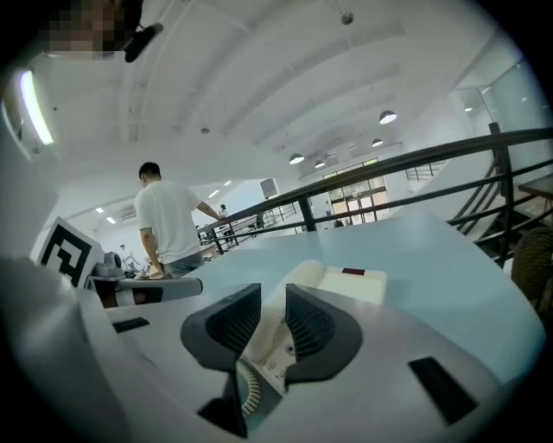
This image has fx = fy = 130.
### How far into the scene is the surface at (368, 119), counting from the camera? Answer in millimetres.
Estimated at 3851 millimetres.

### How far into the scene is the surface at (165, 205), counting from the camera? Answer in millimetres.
Estimated at 877 millimetres.

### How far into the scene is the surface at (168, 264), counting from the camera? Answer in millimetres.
Estimated at 880 millimetres.

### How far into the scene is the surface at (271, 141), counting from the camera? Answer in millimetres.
Estimated at 4792 millimetres.

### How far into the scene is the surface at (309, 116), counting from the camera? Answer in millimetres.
Estimated at 3721 millimetres.

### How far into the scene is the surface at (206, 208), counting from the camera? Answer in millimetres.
Estimated at 1246 millimetres.

